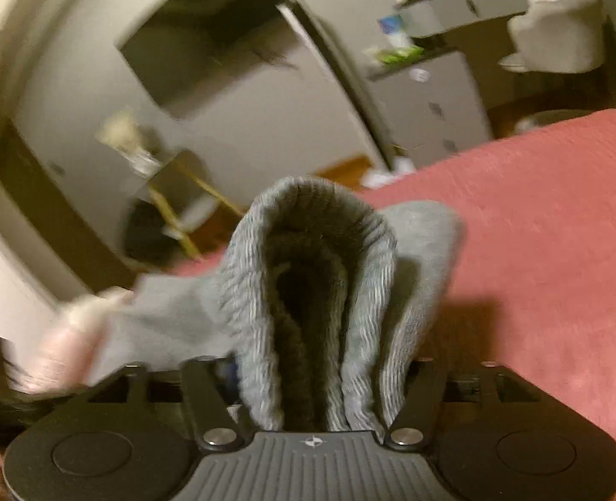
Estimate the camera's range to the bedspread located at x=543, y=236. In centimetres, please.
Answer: ~25.2 cm
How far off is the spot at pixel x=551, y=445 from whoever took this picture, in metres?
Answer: ~0.041 m
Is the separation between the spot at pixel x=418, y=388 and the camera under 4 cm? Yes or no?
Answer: no
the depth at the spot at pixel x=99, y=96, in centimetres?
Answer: ~174.4 cm
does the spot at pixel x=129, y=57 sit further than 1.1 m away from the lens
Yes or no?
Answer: yes
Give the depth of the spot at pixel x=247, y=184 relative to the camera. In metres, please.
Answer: ~2.088 m
